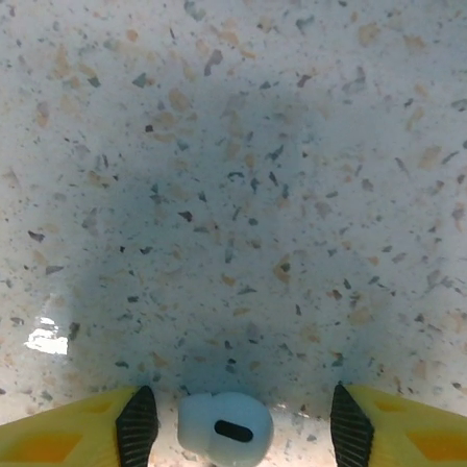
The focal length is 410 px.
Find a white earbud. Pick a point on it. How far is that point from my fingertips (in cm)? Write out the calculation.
Where the fingertips would meet: at (241, 406), depth ≈ 9.3 cm
White earbud: at (225, 426), depth ≈ 8.5 cm
Forward = object depth - fingertip depth = 8.5 - 9.3 = -0.8 cm
Right of the fingertips ≈ -0.3 cm
Down from the fingertips ≈ 0.1 cm
Total distance = √(forward² + right² + down²) = √((-0.8)² + (-0.3)² + 0.1²) = 0.9 cm
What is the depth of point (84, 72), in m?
0.07
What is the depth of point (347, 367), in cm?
9.2
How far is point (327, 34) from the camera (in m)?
0.07
